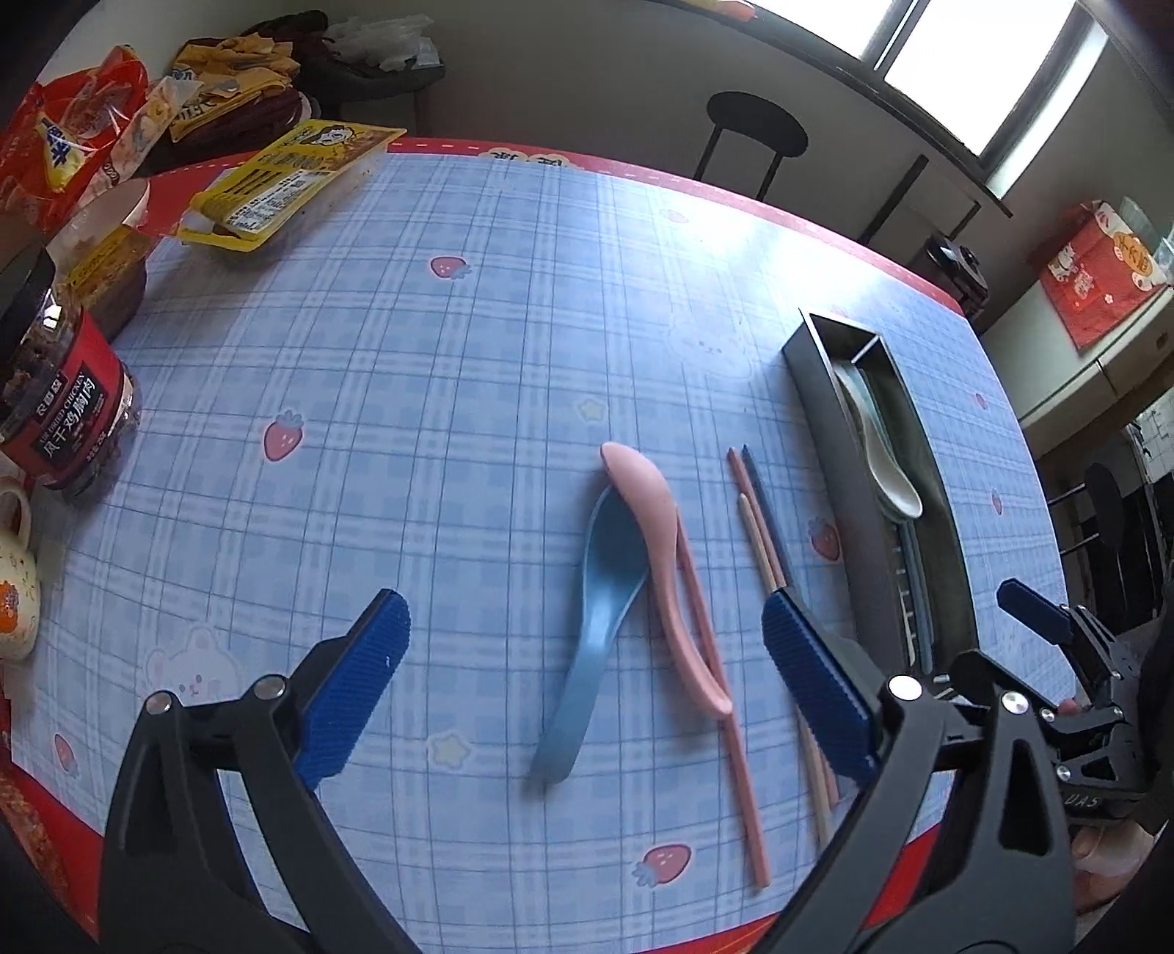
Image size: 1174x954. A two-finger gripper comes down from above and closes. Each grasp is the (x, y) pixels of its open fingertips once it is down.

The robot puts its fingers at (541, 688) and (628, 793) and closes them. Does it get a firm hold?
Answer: No

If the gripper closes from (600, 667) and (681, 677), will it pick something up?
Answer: No

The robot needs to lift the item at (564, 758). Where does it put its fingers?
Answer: [[564, 578], [721, 600]]

